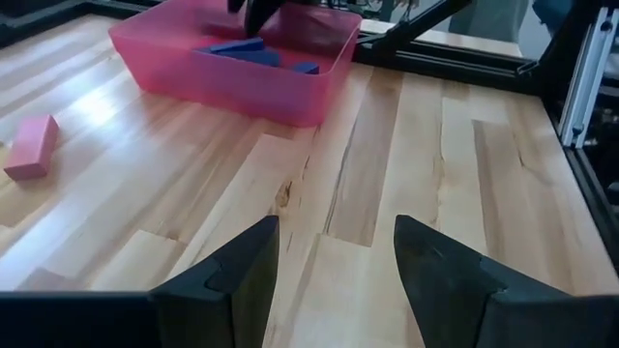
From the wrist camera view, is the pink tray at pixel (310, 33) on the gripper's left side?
Yes.
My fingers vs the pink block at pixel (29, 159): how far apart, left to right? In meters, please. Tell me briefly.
Around 0.255 m left.
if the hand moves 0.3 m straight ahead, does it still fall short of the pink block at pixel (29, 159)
No.
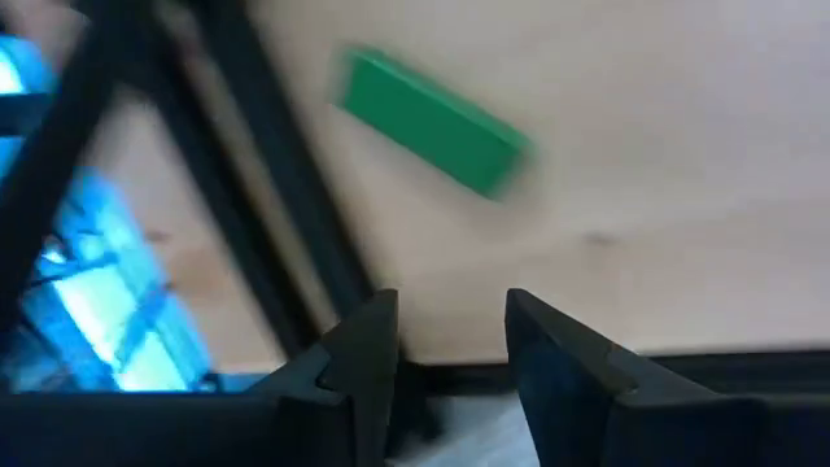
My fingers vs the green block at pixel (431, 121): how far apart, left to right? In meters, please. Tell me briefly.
Around 0.005 m left.
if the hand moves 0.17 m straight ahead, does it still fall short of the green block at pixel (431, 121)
No.
